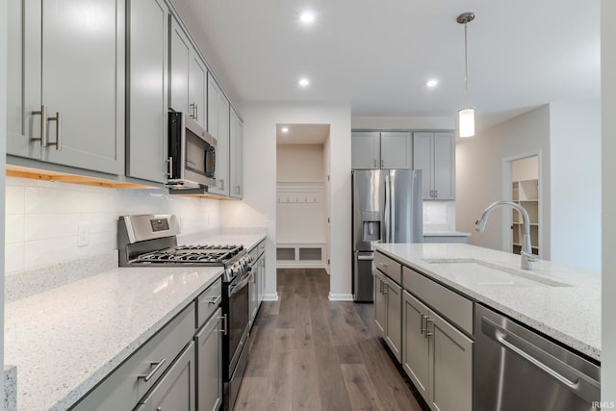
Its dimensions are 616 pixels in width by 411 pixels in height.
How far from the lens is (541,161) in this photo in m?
4.28

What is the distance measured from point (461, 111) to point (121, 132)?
2223mm

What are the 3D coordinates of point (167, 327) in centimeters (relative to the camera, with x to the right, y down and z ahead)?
(-49, 43, 102)

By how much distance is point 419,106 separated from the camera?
167 inches

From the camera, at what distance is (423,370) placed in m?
1.72

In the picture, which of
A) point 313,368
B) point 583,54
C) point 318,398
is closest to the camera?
point 318,398

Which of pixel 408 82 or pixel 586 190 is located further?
pixel 586 190

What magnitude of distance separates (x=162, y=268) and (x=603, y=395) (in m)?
1.80

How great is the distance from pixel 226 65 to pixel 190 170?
1.74m

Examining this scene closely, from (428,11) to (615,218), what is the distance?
2.28 meters

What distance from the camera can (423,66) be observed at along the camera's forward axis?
10.1 feet

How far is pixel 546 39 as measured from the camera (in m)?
2.57

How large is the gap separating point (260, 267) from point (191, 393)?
2.24m

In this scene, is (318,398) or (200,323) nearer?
(200,323)

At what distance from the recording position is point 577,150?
162 inches

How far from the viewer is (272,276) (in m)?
3.98

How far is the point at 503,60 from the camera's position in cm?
291

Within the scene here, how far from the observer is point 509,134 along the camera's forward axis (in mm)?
4965

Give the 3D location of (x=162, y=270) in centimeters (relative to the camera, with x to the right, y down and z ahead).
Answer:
(-81, 36, 162)

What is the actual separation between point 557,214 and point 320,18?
4.15m

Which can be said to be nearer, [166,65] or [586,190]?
[166,65]

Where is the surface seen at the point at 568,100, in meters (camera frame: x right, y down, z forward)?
(3.61, -1.45, 4.05)

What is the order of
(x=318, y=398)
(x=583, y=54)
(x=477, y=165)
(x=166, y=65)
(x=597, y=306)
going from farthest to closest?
1. (x=477, y=165)
2. (x=583, y=54)
3. (x=318, y=398)
4. (x=166, y=65)
5. (x=597, y=306)
